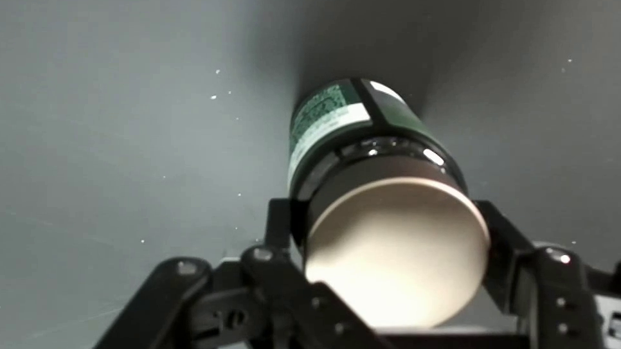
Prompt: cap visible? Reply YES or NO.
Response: YES

